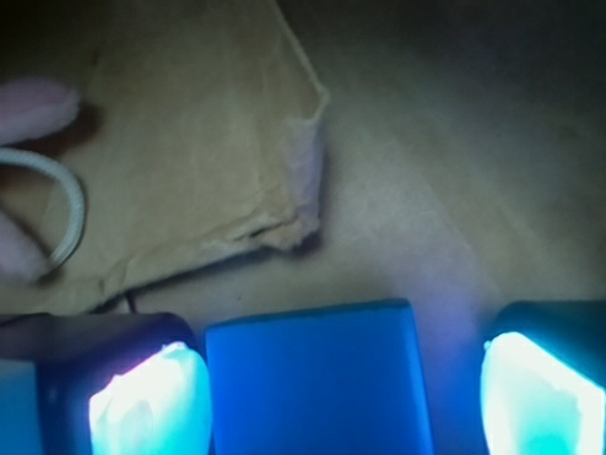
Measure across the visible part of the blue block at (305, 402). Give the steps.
Physical span: about 3.0 cm
Endpoints: (213, 413), (423, 390)
Span in the image = sqrt((423 - 213)^2 + (413 - 390)^2) = 211 px
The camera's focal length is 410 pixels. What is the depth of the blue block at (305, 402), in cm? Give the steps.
Distance = focal length * physical span / span in the image = 410 * 3.0 / 211 = 5.8 cm
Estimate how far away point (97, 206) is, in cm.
7.5
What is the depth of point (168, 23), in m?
0.08
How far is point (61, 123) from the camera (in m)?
0.07
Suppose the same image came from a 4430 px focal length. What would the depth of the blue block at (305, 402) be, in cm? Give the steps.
Distance = focal length * physical span / span in the image = 4430 * 3.0 / 211 = 63.0 cm
